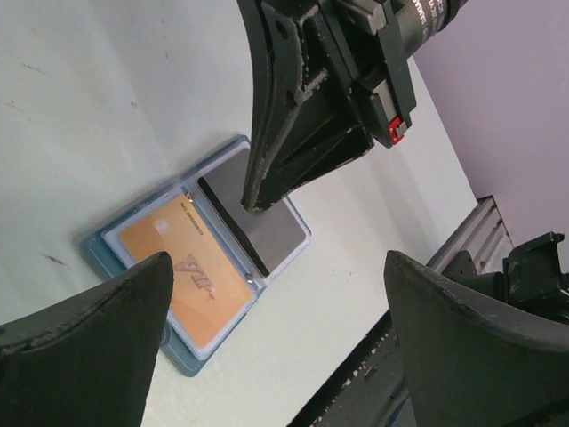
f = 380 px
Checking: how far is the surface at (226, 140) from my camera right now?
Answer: 12.0 in
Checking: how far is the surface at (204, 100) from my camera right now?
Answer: 11.9 in
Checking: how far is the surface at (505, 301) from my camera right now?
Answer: 15.7 in
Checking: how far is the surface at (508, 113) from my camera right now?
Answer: 24.9 in
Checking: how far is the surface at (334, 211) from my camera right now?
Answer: 14.8 in
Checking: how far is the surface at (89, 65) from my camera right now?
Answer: 9.6 in
